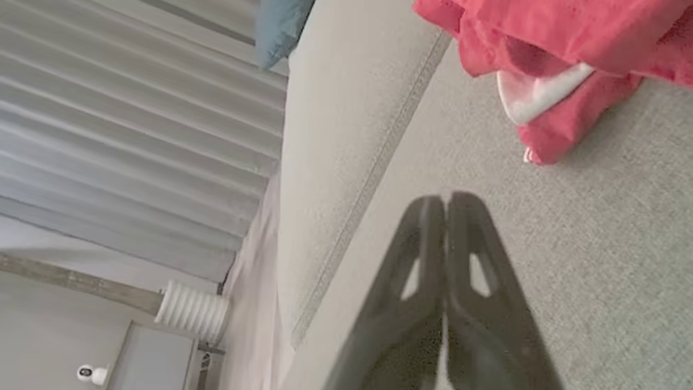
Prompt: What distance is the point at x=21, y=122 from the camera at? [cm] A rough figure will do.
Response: It's about 407 centimetres away.

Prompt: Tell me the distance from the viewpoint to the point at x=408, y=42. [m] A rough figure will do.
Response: The depth is 0.67 metres.

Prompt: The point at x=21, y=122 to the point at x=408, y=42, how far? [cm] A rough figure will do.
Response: Just about 393 centimetres.

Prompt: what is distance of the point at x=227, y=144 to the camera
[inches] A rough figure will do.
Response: Close to 165 inches.

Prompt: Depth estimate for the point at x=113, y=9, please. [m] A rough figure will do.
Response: It's 3.81 metres away.

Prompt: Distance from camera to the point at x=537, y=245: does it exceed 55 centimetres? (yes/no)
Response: no

